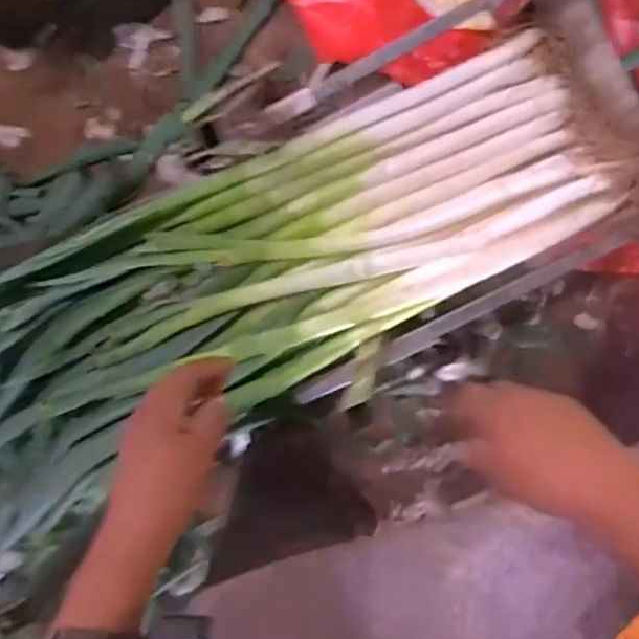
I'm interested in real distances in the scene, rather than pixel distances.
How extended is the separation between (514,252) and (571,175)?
10.3cm

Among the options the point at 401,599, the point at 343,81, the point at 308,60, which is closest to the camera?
the point at 401,599

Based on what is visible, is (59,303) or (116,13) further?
(116,13)

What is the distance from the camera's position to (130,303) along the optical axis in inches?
29.61

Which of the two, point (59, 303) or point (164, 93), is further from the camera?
point (164, 93)

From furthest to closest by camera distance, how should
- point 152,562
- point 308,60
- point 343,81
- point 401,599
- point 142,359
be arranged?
1. point 308,60
2. point 142,359
3. point 343,81
4. point 401,599
5. point 152,562

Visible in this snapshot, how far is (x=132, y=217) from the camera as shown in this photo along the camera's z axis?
2.304 feet

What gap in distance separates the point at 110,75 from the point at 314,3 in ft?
1.253

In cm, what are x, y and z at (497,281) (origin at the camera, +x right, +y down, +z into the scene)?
(21.4, -4.8, 73.1)

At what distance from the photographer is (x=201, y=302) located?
752 mm

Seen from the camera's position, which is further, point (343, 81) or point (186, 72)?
point (186, 72)

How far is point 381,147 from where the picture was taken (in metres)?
0.700

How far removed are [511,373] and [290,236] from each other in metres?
0.439

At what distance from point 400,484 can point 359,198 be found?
519 millimetres

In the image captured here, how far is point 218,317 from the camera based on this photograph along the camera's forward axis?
2.498 feet

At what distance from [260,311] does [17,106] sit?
60.2cm

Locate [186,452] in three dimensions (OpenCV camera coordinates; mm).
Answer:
(-92, 89, 452)

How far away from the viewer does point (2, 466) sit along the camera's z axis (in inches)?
38.97

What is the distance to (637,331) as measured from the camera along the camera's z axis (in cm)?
82.6

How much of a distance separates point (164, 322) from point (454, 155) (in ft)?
1.314

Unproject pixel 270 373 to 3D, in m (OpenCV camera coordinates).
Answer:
(-0.055, 0.058, 0.731)

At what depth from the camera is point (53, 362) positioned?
2.548 feet

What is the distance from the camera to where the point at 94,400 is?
2.631 feet
